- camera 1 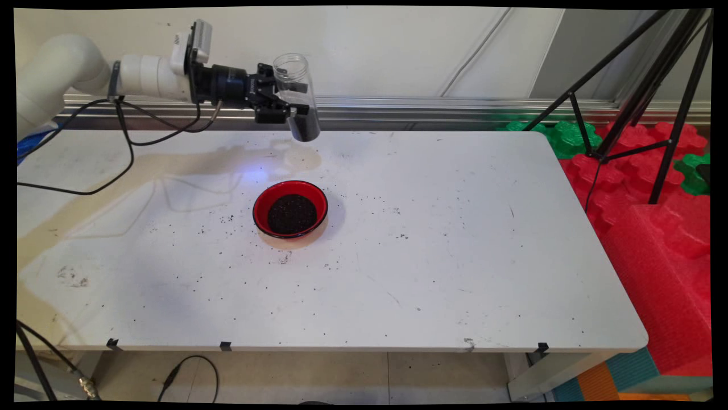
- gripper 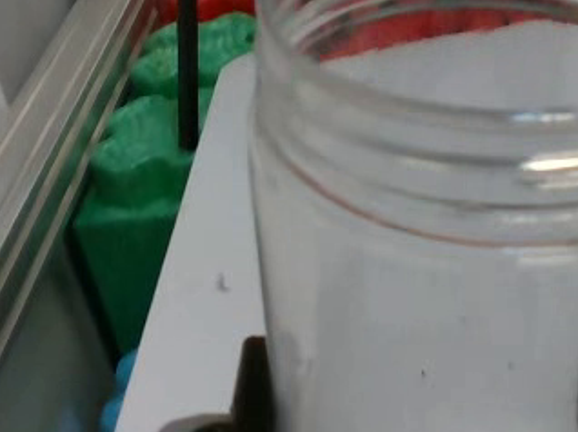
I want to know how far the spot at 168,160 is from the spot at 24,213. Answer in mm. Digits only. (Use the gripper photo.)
137

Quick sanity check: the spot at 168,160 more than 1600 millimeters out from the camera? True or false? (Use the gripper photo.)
false

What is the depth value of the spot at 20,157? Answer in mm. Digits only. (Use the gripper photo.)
809

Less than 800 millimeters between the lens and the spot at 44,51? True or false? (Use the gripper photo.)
false

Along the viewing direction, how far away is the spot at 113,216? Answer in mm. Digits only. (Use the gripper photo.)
858

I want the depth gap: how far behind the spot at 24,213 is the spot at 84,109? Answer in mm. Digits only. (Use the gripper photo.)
142

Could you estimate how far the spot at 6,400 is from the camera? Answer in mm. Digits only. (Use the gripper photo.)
862

